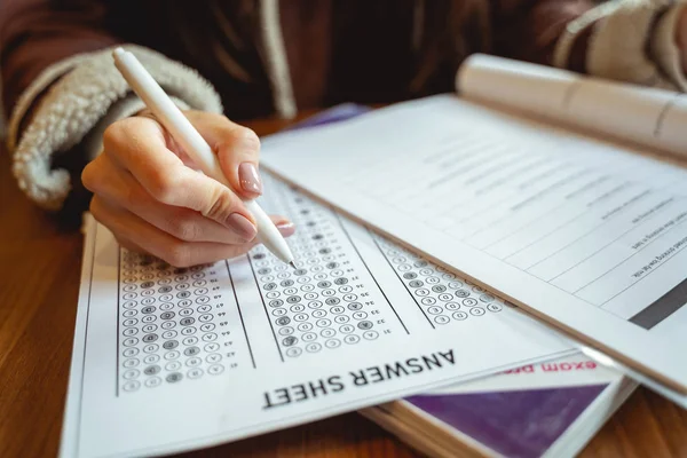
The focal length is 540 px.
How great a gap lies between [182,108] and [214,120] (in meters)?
0.07

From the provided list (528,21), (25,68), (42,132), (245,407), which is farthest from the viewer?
(528,21)

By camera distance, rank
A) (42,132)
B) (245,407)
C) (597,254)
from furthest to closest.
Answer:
(42,132), (597,254), (245,407)

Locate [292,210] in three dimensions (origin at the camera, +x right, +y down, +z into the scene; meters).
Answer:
(-0.04, -0.01, 0.43)

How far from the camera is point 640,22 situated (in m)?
0.54

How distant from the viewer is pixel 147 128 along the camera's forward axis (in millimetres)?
338

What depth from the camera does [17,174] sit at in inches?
17.1

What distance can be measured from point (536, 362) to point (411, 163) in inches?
10.2

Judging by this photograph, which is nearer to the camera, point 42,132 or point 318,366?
point 318,366

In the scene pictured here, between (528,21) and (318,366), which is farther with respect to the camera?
(528,21)

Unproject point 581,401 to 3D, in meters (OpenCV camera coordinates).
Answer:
(0.10, 0.08, 0.24)

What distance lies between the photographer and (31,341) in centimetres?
33

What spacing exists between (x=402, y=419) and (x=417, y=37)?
2.11 feet

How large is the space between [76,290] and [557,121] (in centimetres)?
46

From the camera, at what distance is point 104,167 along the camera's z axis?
13.8 inches

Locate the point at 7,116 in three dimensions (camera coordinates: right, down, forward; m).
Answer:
(-0.36, -0.12, 0.58)

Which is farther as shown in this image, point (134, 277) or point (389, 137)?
point (389, 137)

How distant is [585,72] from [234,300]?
49 cm

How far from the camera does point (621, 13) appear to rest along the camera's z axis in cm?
56

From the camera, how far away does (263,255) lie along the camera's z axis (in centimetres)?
36

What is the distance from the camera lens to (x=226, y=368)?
0.87ft

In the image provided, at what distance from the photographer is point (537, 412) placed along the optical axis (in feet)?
0.76

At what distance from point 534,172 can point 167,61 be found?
34 cm
